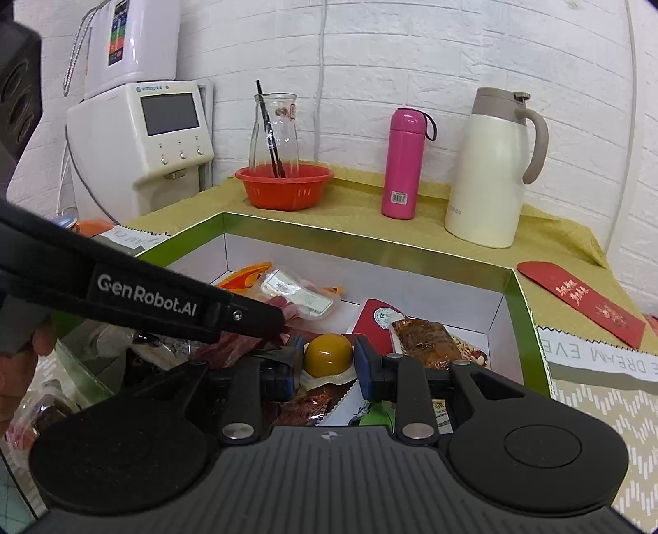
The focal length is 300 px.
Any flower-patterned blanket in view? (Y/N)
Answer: N
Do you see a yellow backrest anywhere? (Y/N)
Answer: N
Distance from camera to the spot at 483,334 minus distance to the spot at 114,416: what is it? Answer in a sentence.
Answer: The depth gap between the spot at 114,416 and the farther spot at 483,334 is 198 mm.
Point to the box, then give the depth in mm.
Answer: 370,242, 257 mm
